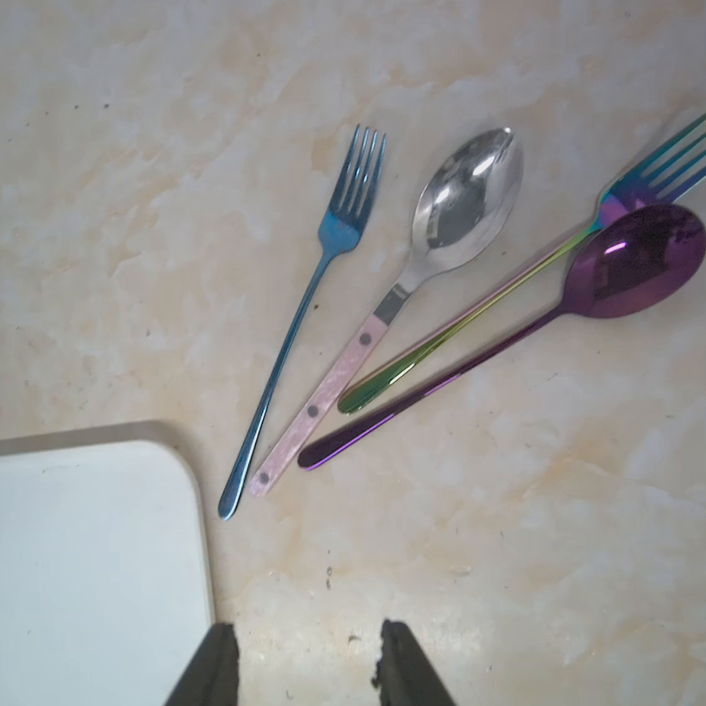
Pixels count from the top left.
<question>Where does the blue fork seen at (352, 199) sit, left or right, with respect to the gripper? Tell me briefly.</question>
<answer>From what I can see, right.</answer>
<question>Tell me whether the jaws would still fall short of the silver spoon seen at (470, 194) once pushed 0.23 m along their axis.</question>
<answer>no</answer>
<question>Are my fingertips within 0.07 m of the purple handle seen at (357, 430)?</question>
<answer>no</answer>
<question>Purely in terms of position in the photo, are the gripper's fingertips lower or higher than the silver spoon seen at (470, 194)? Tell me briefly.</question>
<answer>In the photo, the gripper's fingertips appear lower than the silver spoon seen at (470, 194).</answer>
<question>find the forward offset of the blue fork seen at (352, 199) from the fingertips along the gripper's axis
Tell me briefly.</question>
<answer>Around 0.184 m forward.</answer>
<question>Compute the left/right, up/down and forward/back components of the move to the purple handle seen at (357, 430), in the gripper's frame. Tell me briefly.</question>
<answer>Go 0.016 m right, 0.040 m down and 0.133 m forward.</answer>
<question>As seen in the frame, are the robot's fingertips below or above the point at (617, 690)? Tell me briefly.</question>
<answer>The robot's fingertips appear above the point at (617, 690) in the frame.</answer>
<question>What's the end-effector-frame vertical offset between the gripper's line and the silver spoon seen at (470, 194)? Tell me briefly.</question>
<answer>0.069 m up in the wrist view.</answer>
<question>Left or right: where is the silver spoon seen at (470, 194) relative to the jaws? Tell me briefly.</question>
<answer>Right, I think.</answer>
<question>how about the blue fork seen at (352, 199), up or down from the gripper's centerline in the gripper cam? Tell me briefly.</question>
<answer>Needs to go up.</answer>
